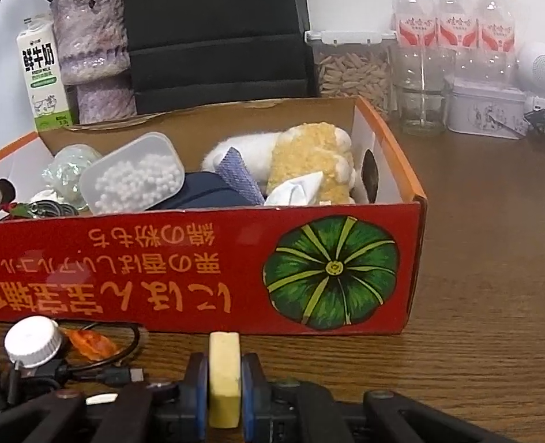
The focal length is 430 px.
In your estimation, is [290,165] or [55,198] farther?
[55,198]

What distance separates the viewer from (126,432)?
0.07 m

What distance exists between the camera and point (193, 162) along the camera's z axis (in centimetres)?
41.0

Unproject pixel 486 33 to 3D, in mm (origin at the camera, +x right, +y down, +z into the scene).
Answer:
(314, -275, 524)

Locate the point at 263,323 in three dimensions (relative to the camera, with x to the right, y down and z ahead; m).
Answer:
(-0.004, 0.049, 0.204)

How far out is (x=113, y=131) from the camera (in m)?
0.40

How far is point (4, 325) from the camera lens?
22.3 centimetres

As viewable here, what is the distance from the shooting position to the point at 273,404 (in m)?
0.09

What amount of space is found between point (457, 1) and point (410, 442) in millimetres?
645

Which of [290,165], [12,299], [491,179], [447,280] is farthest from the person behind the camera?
[491,179]

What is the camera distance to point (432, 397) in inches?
6.57

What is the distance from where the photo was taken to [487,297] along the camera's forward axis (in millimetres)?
223

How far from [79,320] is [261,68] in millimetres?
439

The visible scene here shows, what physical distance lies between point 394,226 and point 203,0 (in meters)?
0.49

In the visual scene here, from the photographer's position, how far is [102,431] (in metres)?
0.07

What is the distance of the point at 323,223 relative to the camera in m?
0.17

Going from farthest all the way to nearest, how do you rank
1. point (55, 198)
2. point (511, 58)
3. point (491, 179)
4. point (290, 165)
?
point (511, 58), point (491, 179), point (55, 198), point (290, 165)

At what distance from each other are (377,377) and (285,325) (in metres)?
0.05

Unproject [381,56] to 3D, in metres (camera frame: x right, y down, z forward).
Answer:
(0.147, -0.219, 0.526)

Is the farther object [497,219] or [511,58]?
[511,58]

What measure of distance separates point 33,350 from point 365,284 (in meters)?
0.16

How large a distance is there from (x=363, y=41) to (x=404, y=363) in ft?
1.46

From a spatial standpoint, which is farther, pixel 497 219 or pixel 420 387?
pixel 497 219
